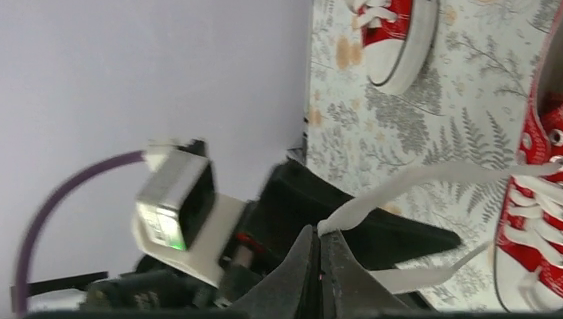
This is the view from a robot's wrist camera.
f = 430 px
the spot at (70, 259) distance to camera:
33 in
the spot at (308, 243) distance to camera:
5 in
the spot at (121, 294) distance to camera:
11 in
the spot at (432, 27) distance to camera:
16 in
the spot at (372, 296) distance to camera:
3 in
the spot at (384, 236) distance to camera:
10 in
